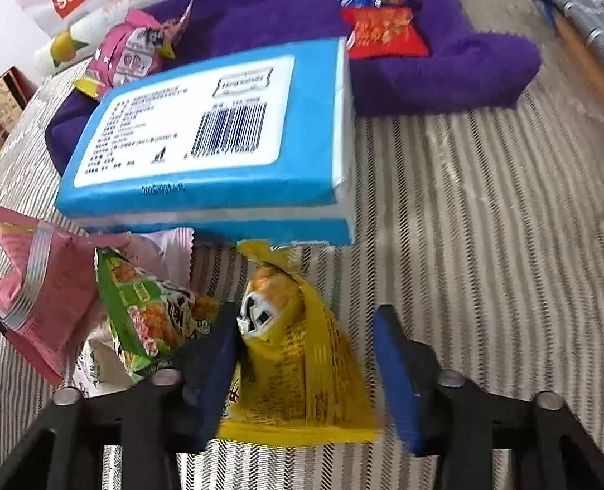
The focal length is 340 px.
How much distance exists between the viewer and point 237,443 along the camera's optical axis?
13.3 cm

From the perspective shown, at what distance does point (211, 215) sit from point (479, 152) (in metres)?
0.144

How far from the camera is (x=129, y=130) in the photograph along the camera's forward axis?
5.82 inches

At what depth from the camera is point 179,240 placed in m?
0.149

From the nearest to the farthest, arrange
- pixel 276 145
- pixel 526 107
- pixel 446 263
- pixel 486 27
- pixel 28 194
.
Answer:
pixel 276 145, pixel 446 263, pixel 526 107, pixel 486 27, pixel 28 194

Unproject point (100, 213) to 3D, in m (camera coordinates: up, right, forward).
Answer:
(0.014, -0.101, 0.151)

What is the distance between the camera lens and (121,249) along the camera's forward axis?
0.159 metres

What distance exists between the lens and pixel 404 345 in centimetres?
9.4

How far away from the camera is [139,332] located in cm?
10.0

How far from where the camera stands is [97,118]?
0.164m

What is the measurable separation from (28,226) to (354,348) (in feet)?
0.515

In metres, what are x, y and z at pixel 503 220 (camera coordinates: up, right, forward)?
(0.011, 0.099, 0.147)

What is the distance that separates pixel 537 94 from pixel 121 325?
26.2cm

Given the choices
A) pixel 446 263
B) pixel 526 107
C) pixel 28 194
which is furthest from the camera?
pixel 28 194

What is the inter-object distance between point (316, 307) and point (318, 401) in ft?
0.098

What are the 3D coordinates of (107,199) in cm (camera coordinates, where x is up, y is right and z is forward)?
(2.0, -9.1, 14.1)

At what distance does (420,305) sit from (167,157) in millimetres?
124

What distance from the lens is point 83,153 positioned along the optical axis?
0.154m

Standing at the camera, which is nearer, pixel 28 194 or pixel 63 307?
pixel 63 307

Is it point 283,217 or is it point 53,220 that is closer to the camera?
point 283,217

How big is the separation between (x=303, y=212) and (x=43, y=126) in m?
0.398

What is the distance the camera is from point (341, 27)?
23.6 centimetres

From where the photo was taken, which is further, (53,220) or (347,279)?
(53,220)
